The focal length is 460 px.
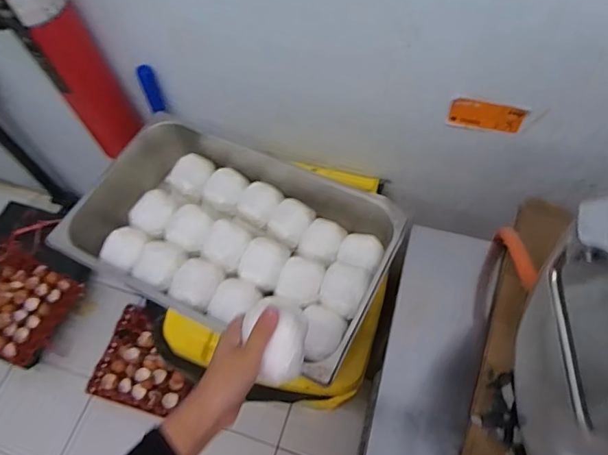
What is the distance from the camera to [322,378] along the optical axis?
0.627 m

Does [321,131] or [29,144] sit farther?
[29,144]

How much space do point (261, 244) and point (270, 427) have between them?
810 mm

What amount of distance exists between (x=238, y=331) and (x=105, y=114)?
70.8 centimetres

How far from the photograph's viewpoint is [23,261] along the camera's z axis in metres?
1.607

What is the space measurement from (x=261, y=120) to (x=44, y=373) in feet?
3.795

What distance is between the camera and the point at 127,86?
3.238 feet

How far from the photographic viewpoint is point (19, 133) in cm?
143.3

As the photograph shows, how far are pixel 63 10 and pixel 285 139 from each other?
461mm

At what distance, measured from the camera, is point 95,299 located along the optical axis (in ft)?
4.834

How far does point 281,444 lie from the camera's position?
4.295 ft

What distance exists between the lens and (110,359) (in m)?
1.408

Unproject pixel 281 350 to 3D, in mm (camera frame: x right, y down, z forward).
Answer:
(-24, 131, 478)

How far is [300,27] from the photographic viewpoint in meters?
0.805

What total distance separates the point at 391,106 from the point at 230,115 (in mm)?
331

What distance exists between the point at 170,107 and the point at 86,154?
86.0cm

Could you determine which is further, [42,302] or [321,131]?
[42,302]

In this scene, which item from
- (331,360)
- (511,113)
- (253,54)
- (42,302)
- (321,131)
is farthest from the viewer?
(42,302)

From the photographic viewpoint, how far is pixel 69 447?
54.94 inches

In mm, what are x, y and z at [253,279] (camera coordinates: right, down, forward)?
(-83, 85, 738)

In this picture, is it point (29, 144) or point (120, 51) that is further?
point (29, 144)

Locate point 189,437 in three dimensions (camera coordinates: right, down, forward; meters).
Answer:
(-0.107, 0.195, 0.414)

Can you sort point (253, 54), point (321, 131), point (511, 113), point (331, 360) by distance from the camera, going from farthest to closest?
1. point (321, 131)
2. point (253, 54)
3. point (511, 113)
4. point (331, 360)
